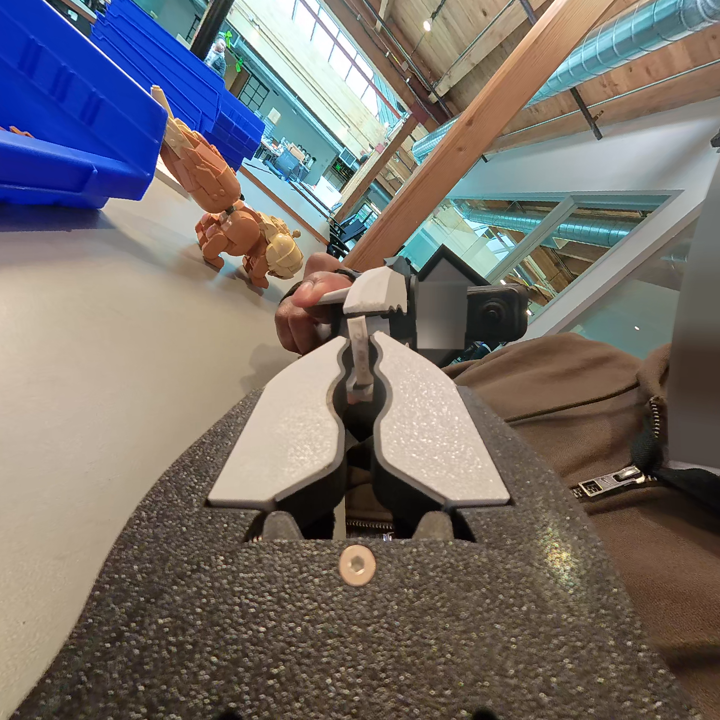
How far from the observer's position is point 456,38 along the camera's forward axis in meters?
3.897

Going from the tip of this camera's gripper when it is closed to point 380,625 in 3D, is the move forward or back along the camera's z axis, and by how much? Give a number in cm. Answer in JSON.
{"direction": "back", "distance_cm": 10.1}

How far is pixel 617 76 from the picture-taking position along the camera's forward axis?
274.8cm

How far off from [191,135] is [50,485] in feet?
0.975

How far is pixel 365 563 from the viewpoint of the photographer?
52 millimetres

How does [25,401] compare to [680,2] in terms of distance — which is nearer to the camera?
[25,401]

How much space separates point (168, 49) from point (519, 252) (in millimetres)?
2985

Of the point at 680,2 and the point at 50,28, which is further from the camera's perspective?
the point at 680,2

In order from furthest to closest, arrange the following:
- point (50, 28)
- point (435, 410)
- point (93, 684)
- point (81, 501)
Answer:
1. point (50, 28)
2. point (81, 501)
3. point (435, 410)
4. point (93, 684)

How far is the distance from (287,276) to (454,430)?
0.357 meters

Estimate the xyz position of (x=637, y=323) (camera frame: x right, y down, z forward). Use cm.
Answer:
(159.2, -21.2, 173.2)

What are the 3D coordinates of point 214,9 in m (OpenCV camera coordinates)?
(-0.509, -1.223, 1.055)

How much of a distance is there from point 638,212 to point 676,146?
918mm

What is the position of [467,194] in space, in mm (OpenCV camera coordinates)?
(1661, -2563, 4688)

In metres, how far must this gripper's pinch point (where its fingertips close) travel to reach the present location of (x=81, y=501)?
0.127

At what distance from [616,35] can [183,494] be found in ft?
9.507

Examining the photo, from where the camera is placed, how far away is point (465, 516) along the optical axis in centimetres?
6.1

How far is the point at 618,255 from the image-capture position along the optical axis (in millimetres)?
1964

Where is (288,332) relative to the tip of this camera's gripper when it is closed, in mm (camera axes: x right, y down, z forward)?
(-55, -12, 92)

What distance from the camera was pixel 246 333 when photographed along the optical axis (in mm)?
288

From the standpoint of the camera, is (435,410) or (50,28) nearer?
(435,410)

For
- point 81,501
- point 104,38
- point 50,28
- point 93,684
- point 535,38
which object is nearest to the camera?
point 93,684

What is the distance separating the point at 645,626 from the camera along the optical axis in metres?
0.134

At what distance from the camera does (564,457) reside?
0.719ft

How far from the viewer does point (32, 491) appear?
0.358 ft

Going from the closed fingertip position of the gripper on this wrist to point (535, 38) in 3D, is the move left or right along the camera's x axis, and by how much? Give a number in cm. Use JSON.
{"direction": "right", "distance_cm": 77.1}

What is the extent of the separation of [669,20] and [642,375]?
2.414 m
